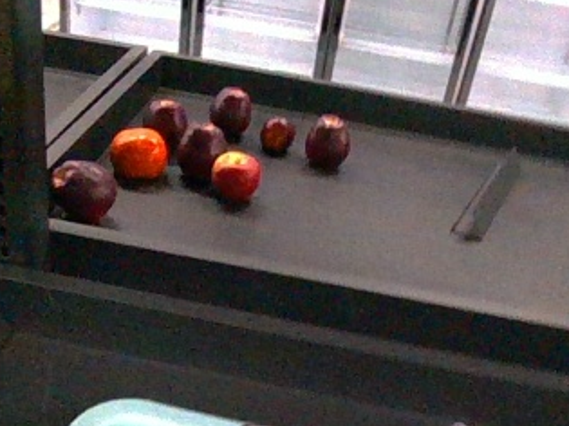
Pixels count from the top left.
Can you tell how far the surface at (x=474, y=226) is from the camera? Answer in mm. The surface at (x=474, y=226) sits about 1173 mm away.
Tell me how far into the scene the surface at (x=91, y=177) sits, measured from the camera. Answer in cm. It's roughly 98.6 cm from the lens.
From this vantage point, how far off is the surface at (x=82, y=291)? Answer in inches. Somewhere near 29.4 in.
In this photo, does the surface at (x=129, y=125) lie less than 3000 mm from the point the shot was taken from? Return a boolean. true
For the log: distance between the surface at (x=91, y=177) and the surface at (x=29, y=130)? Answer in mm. Estimated: 268 mm.
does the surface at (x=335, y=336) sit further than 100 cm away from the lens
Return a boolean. false
